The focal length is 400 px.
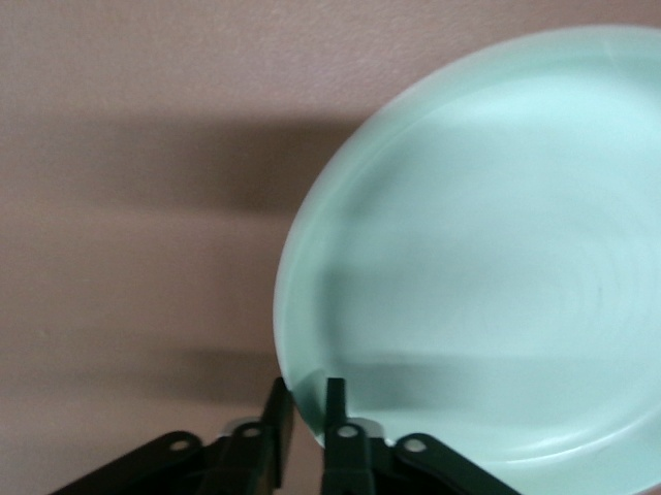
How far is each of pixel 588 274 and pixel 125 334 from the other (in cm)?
17.6

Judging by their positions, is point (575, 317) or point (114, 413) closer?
point (575, 317)

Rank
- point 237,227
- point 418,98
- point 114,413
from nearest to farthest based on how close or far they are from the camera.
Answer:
1. point 418,98
2. point 237,227
3. point 114,413

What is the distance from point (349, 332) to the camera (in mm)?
150

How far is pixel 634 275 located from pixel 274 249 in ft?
0.428

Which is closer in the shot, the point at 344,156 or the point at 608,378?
the point at 344,156

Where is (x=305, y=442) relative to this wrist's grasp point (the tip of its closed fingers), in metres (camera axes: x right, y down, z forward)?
(-0.002, 0.022, 0.011)

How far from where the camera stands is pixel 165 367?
0.162m

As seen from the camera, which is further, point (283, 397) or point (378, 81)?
point (283, 397)

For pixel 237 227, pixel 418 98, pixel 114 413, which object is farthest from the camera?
pixel 114 413

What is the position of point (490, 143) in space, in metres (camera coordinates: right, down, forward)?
(0.049, -0.034, 0.125)

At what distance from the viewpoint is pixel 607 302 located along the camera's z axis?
14.7 centimetres

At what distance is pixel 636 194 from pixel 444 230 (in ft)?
0.211

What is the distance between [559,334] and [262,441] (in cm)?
11.5

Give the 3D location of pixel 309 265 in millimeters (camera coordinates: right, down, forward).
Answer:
(-8, 5, 139)

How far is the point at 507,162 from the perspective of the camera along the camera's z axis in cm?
12.8

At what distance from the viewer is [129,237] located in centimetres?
14.2

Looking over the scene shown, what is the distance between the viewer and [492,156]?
12.7 centimetres

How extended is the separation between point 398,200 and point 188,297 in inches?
3.36

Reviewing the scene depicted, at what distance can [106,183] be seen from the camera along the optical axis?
0.445 feet

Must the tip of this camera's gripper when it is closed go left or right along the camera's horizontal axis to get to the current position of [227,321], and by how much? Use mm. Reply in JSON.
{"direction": "left", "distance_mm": 31}

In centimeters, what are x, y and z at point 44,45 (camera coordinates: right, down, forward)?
(-8.8, -6.3, 12.1)

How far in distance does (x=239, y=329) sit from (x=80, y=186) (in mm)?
75

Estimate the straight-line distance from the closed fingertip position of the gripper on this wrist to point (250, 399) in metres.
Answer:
0.025

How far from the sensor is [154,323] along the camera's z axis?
0.508ft

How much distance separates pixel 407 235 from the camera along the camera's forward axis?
0.451 feet

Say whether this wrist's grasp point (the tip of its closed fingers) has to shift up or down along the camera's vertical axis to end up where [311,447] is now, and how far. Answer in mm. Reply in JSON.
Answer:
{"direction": "down", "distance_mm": 24}
